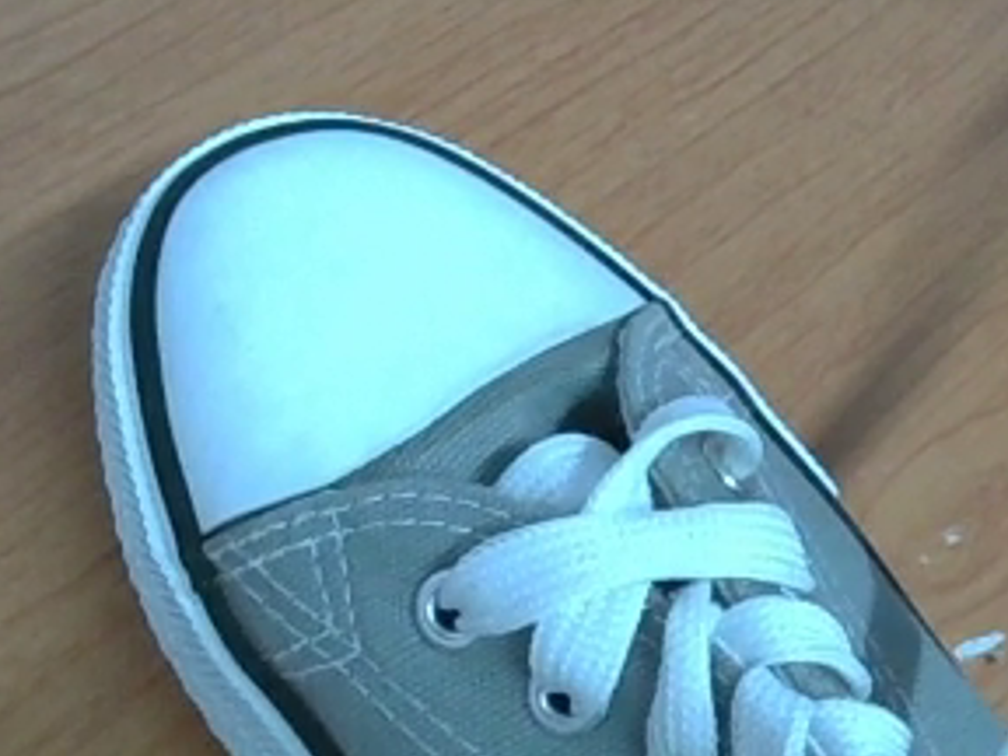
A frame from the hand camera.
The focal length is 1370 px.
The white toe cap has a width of 5.5 cm.
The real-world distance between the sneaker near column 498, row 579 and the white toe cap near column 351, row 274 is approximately 4.7 cm.
